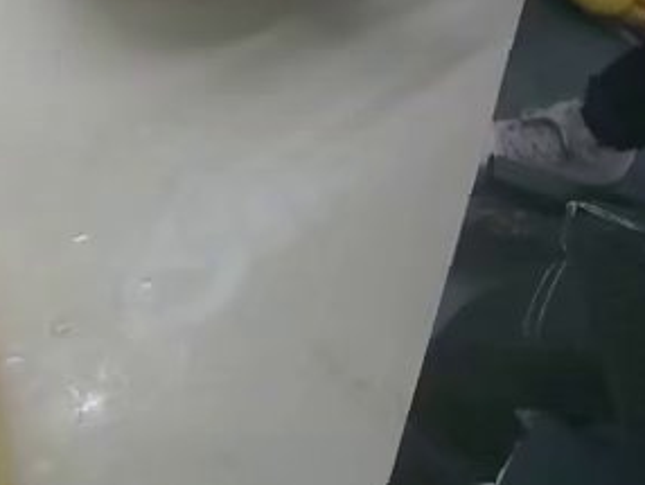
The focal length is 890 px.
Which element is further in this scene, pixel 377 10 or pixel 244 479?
pixel 377 10

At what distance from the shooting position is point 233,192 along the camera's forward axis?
36.9 cm

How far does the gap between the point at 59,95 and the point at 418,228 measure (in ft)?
0.54

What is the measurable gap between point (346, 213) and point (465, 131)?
6.9cm

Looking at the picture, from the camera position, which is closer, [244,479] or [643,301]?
[643,301]

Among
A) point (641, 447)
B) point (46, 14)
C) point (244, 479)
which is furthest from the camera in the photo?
point (46, 14)

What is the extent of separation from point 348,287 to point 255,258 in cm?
3.8

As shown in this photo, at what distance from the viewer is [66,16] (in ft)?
1.29

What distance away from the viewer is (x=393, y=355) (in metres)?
0.34

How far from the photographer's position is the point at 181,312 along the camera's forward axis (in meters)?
0.34

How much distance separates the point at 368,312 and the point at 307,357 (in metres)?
0.03

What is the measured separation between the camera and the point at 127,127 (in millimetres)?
375

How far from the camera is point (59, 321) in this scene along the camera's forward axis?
1.079ft

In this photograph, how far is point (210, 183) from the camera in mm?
369

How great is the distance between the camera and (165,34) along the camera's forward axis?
0.40 meters

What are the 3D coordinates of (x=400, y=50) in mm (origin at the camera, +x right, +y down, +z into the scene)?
(35, -89, 414)

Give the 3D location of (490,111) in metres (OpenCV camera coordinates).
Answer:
(0.074, -0.059, 0.404)

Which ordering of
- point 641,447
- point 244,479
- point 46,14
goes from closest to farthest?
point 641,447 < point 244,479 < point 46,14

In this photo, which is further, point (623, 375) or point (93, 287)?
point (93, 287)

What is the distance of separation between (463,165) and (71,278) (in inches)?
6.73

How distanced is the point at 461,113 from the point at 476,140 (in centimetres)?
1.5

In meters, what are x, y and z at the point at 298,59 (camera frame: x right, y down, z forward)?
(-0.011, -0.084, 0.404)

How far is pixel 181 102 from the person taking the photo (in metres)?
0.38
